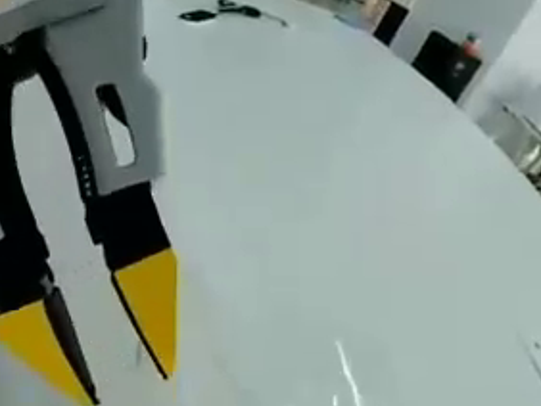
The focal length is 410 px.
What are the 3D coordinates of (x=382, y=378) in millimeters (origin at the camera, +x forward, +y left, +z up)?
(286, -89, -135)

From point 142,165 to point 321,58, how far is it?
0.880 m

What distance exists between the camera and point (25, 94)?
39.7 cm

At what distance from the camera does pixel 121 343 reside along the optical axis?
23.0cm

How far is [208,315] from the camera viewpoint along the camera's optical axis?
0.273 meters

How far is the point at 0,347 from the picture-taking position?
0.633 ft

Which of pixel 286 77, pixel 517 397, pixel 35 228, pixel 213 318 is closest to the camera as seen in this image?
pixel 35 228

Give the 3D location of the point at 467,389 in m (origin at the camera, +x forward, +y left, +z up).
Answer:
(0.309, -0.183, -0.164)

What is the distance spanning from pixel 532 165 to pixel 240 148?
129.22 inches

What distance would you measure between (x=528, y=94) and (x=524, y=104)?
0.301ft

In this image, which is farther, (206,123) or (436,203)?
(436,203)

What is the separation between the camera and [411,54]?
9.313ft

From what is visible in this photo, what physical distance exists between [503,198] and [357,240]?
51.9 centimetres

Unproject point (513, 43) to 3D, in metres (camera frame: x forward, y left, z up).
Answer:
(2.140, -1.537, 1.116)

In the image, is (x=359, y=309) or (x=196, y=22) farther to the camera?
(x=196, y=22)

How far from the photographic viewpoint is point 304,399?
248mm

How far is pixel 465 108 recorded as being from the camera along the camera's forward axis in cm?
243.8

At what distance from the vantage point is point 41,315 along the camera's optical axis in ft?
0.384

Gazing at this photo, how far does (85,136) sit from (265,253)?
0.245 m

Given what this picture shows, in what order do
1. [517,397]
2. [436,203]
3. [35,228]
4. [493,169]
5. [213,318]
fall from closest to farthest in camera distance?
1. [35,228]
2. [213,318]
3. [517,397]
4. [436,203]
5. [493,169]

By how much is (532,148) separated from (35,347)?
119.92 inches

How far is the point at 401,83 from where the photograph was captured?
42.76 inches

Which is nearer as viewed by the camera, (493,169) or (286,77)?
(286,77)
